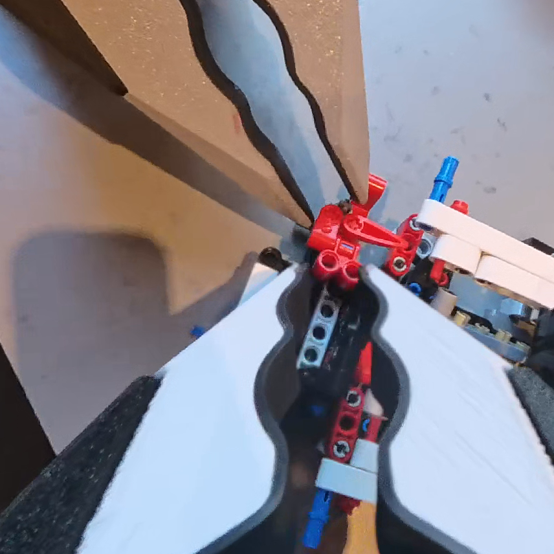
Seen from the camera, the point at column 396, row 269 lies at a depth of 7 in.
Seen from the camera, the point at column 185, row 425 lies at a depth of 3 in.
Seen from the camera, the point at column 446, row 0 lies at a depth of 9 in.
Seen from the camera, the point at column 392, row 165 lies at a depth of 8 in.
